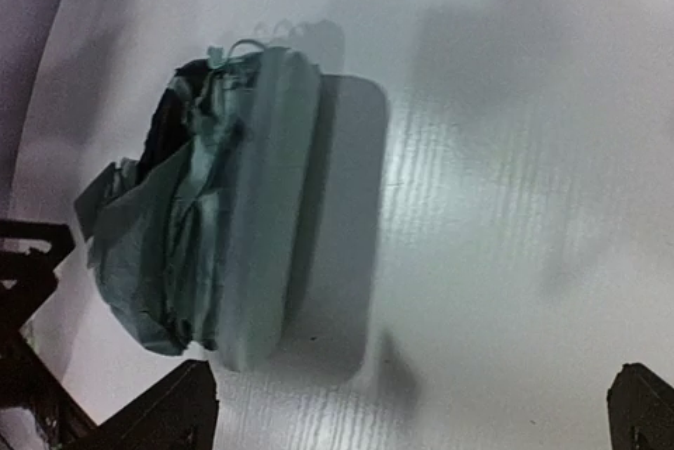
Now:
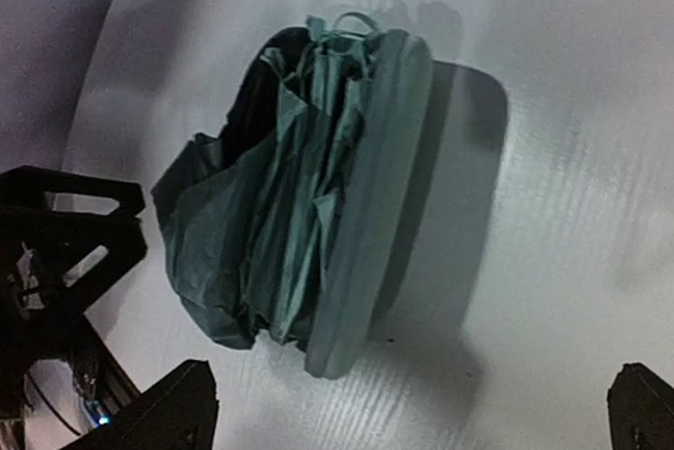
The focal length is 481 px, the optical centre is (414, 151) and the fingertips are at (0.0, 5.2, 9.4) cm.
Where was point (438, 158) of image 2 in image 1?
[330, 161]
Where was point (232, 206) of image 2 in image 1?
[146, 217]
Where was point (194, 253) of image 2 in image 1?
[117, 264]
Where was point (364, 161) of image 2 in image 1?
[250, 162]
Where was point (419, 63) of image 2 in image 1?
[297, 74]
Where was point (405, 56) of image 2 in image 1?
[282, 67]
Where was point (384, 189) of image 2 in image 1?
[277, 191]
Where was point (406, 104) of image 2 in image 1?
[287, 110]
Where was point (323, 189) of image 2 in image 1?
[207, 189]
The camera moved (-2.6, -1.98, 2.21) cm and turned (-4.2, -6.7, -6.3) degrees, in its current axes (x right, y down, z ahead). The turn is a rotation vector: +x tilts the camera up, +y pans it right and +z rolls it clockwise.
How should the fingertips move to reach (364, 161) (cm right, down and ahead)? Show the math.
Same point in image 1: (250, 162)
Lens distortion: too large to triangulate
Depth by eye ≈ 21.2 cm
Right of the camera = (x - centre x) * depth / focal length = (364 - 414) * 21.2 / 481 = -2.2 cm
Down from the camera = (y - centre y) * depth / focal length = (161 - 151) * 21.2 / 481 = 0.4 cm
Offset = (right, down, depth) - fingertips = (-2.2, 0.4, 21.2) - (0.0, 5.2, 9.4) = (-2.2, -4.8, 11.8) cm
Would the fingertips close on that exact spot? no
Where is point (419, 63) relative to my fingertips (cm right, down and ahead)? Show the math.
Same point in image 1: (297, 74)
Lens distortion: small
With the camera's turn undone = (297, 74) rotated by (4.2, 6.7, 6.3) degrees = (365, 30)
Disparity in x = 365 - 419 = -54 px
Pixels from centre = 365 - 414 = -49 px
Depth = (focal length * move right - pixels from centre * move ahead) / disparity = (481 * (-2.6) - (-49) * 2.21) / (-54) = (-1250.6 - (-108.29)) / (-54) = -1142.31 / (-54) = 21.2 cm
Right of the camera = (x - centre x) * depth / focal length = (419 - 414) * 21.2 / 481 = 0.2 cm
Down from the camera = (y - centre y) * depth / focal length = (63 - 151) * 21.2 / 481 = -3.9 cm
Offset = (right, down, depth) - fingertips = (0.2, -3.9, 21.2) - (0.0, 5.2, 9.4) = (0.2, -9.1, 11.8) cm
Would the fingertips close on that exact spot? no
